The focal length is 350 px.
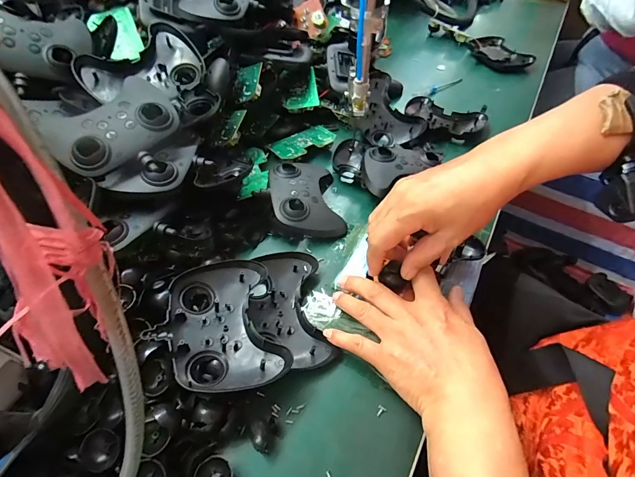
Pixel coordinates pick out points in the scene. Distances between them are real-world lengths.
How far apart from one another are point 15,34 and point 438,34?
738 mm

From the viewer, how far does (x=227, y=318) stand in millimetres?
320

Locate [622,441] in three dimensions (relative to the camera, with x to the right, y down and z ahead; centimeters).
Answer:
(18.1, 12.0, 20.9)

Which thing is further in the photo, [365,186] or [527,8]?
[527,8]

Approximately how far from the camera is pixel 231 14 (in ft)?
1.524

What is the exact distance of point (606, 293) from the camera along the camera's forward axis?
1164 mm

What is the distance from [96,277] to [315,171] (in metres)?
0.352

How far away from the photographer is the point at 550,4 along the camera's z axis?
3.003 ft

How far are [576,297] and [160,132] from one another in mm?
1367

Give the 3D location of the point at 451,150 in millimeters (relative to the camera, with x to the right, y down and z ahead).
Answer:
(197, -130, 523)

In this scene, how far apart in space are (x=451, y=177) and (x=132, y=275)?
291 mm

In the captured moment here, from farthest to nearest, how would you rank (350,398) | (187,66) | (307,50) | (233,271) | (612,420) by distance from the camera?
(307,50) → (187,66) → (233,271) → (350,398) → (612,420)

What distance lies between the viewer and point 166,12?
1.552ft

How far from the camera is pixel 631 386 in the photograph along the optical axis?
0.743 feet

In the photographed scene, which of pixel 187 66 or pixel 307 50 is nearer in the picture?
pixel 187 66

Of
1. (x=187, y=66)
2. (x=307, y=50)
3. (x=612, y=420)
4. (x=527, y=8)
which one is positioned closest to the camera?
(x=612, y=420)

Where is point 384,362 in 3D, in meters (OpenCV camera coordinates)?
(0.054, 0.100, 0.286)

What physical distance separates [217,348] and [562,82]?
1.228m

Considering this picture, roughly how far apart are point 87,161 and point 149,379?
200 mm

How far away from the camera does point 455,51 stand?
73.1 centimetres

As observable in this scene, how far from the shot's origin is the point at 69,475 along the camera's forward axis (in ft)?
0.822

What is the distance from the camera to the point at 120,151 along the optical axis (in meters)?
0.334
